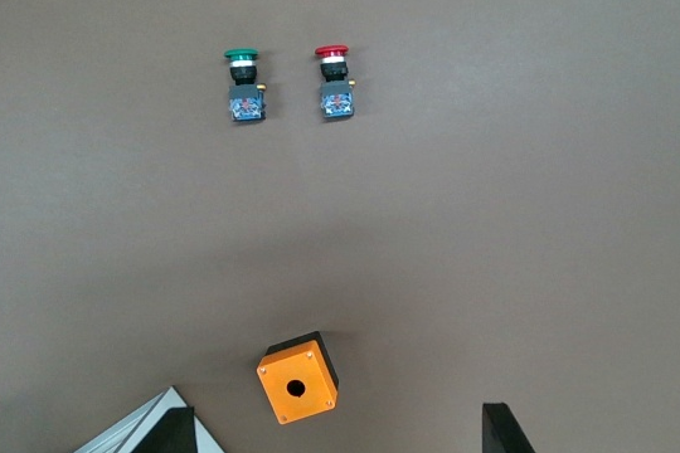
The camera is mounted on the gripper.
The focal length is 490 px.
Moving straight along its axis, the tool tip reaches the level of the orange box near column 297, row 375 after 402 mm.
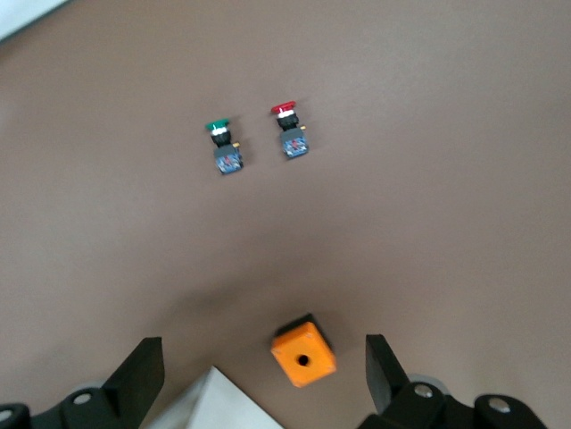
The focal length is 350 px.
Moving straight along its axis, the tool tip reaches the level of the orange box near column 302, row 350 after 366 mm.
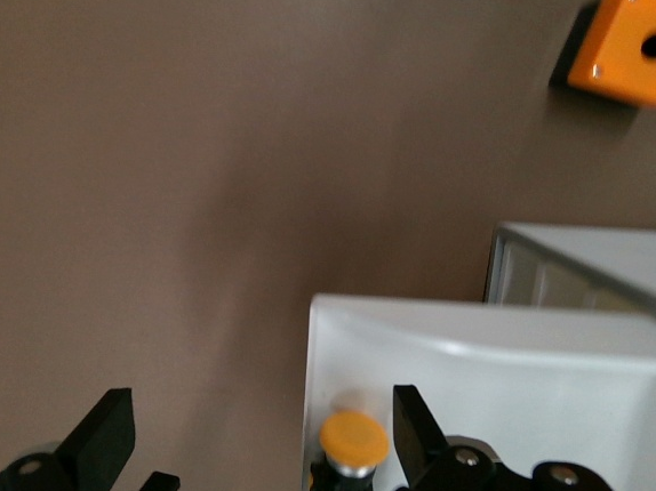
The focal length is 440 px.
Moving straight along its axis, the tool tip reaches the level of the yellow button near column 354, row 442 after 80 mm.
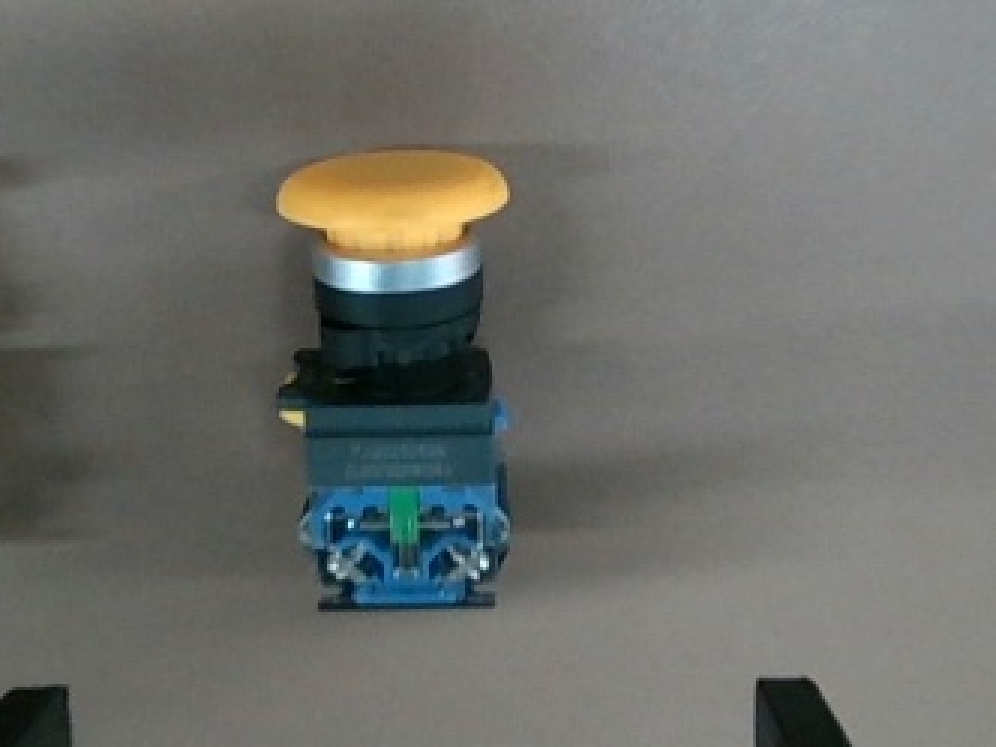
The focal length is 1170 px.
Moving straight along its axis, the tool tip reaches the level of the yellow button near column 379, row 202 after 38 mm.
